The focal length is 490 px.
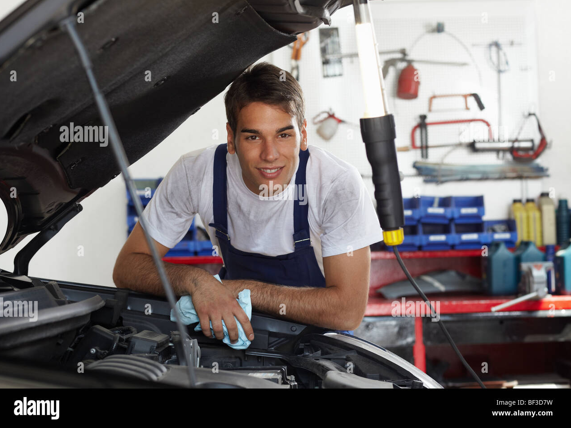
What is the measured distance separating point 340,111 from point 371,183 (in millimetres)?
519

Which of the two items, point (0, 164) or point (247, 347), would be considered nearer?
point (0, 164)

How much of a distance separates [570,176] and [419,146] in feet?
3.34

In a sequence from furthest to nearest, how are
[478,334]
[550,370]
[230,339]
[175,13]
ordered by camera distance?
[550,370], [478,334], [230,339], [175,13]

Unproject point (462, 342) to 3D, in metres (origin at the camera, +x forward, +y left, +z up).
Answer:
(2.53, -0.92, -0.67)

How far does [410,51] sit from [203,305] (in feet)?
8.54

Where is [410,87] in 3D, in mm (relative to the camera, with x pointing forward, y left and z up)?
(3080, -790, 798)

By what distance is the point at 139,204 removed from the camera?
1.91ft

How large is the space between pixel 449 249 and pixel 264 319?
1950mm

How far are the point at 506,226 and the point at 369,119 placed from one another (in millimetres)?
2767

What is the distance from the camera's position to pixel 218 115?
10.0ft

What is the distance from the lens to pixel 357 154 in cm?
318

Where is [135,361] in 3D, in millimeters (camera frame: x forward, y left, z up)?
(727, 224, -221)

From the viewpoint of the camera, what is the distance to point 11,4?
2.78 metres

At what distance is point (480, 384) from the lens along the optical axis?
0.75 metres

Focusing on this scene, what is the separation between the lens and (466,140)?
319 centimetres

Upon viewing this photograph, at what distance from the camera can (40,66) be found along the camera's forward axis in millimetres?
683

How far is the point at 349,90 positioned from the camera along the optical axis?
3.17 metres

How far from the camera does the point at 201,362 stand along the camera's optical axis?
40.6 inches

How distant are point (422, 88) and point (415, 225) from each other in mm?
964

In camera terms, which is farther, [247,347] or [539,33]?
[539,33]

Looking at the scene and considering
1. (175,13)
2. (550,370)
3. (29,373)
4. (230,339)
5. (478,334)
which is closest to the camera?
(29,373)

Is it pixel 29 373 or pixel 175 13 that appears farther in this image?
pixel 175 13
